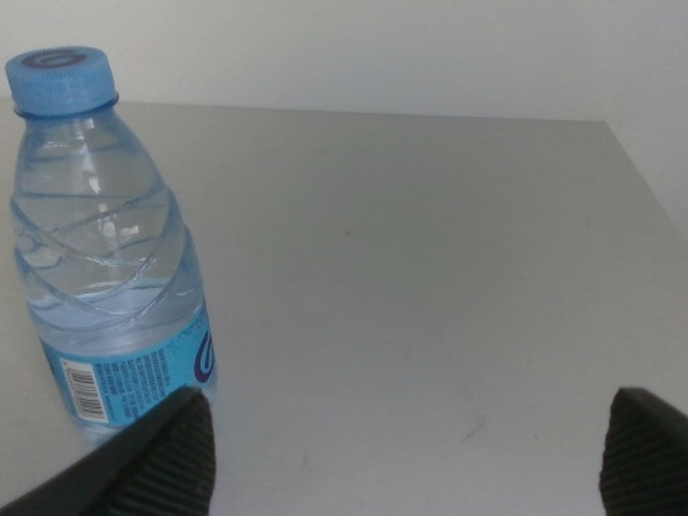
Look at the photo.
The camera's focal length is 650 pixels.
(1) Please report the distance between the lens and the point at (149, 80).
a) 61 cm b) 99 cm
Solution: a)
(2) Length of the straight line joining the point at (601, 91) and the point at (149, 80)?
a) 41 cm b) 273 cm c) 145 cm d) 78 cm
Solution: a)
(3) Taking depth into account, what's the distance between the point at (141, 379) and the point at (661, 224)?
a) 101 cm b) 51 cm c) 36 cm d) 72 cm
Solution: c)
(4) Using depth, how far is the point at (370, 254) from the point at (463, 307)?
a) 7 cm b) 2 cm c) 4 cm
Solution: a)
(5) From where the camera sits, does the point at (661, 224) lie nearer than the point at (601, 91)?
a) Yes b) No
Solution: a)
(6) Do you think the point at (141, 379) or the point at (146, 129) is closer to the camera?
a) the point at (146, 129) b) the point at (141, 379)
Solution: b)
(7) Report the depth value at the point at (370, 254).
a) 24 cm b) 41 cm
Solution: b)
